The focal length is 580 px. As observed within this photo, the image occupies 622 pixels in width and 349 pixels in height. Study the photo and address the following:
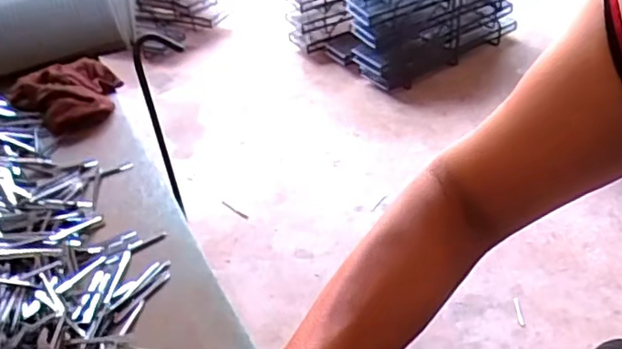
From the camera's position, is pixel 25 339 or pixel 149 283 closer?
pixel 25 339

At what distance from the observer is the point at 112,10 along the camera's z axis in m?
0.936

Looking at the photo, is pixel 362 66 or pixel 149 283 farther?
pixel 362 66

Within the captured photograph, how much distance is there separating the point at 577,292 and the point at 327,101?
2.925ft

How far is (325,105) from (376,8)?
0.317 meters

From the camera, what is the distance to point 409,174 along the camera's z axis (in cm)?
149.4

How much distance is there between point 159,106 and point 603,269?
4.135 feet

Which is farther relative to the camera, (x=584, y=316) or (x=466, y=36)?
(x=466, y=36)

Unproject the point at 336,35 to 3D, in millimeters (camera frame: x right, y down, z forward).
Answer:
(82, -453, 1867)

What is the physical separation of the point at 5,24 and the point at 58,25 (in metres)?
0.096

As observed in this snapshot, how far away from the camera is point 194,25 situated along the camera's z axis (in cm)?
203.5

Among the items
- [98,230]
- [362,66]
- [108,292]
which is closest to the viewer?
[108,292]

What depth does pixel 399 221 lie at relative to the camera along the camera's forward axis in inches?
14.01

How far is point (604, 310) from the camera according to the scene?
114.0 cm

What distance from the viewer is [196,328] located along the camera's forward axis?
51.7 cm

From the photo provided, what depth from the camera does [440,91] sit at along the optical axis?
1791 mm

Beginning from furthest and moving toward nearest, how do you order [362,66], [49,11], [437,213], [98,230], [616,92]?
[362,66] → [49,11] → [98,230] → [437,213] → [616,92]

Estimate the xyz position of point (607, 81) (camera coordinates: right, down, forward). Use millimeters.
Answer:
(139, -44, 266)

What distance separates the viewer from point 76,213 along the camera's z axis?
0.643 meters

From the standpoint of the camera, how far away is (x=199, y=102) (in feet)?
5.950

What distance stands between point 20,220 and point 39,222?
0.80 inches

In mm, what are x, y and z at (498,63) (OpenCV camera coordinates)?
(608, -361, 1852)

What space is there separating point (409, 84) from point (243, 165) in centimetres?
57.7
